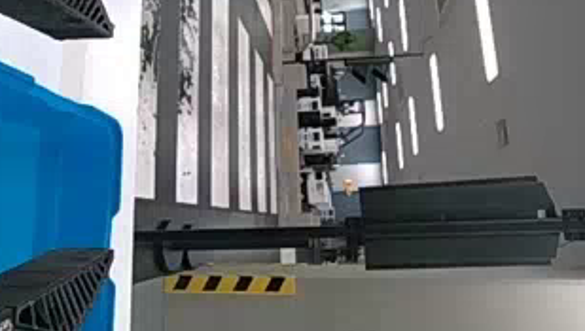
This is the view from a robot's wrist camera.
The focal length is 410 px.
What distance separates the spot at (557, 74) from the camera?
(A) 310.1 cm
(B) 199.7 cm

(A) 310.1 cm

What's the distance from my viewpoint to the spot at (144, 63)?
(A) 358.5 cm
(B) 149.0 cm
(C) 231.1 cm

(C) 231.1 cm

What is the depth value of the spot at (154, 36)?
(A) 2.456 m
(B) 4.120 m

(A) 2.456 m

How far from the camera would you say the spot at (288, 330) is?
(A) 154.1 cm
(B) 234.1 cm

(B) 234.1 cm

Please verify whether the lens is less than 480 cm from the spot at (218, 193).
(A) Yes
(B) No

(A) Yes

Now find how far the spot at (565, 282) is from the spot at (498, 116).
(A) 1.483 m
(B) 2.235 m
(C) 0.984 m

(B) 2.235 m

